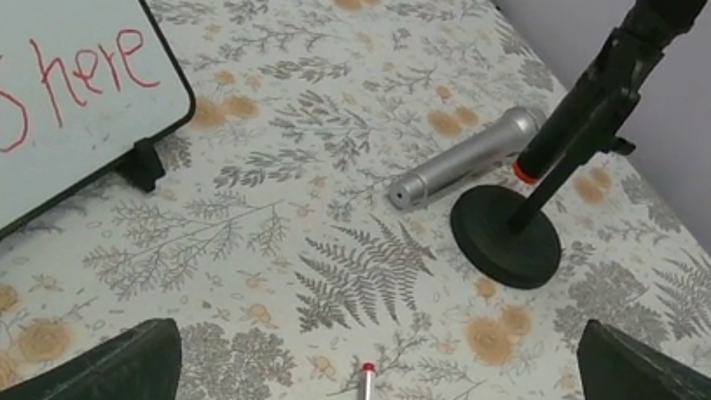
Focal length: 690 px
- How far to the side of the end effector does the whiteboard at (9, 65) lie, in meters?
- 0.24 meters to the left
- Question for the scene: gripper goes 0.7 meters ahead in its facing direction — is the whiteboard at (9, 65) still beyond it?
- no
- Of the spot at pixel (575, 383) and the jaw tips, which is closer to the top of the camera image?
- the jaw tips
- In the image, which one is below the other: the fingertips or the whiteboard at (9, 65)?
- the fingertips
